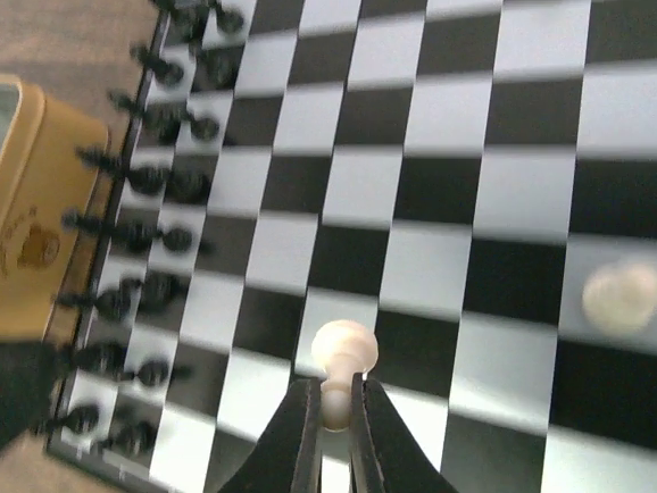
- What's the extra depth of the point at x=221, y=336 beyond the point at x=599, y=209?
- Approx. 53 millimetres
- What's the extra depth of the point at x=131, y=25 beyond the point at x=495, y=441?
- Approx. 162 millimetres
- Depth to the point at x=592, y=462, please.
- Approx. 135 millimetres
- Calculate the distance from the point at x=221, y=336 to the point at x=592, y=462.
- Approx. 148 millimetres
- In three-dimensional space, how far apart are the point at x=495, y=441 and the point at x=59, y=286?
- Approx. 266 millimetres
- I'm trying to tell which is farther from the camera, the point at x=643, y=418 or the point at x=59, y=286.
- The point at x=59, y=286
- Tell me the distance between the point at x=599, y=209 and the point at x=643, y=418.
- Approx. 66 millimetres
